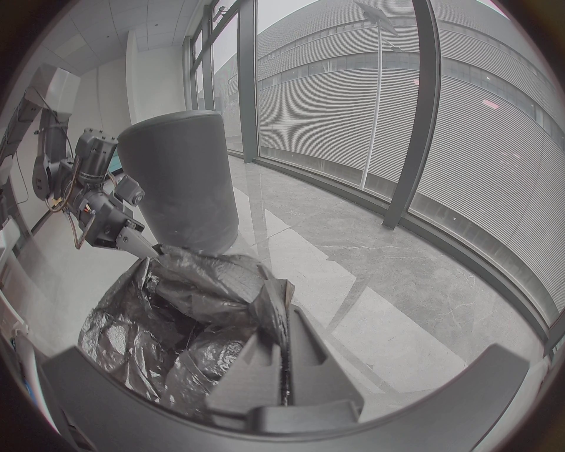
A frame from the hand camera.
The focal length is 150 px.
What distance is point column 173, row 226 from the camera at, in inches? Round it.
Point column 173, row 226 lies at roughly 14 in from the camera.
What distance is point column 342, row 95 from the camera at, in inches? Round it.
Relative to the camera, point column 342, row 95 sits at a depth of 25 in.
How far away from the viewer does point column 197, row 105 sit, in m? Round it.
The distance from the camera to point column 197, row 105 is 2.42 m.
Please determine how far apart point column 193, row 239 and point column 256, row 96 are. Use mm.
From point column 193, row 239 to point column 256, row 96 it is 1514 mm.
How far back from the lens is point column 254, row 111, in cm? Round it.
In camera coordinates, point column 254, row 111 has a depth of 128 cm.
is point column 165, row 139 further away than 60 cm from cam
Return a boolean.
False
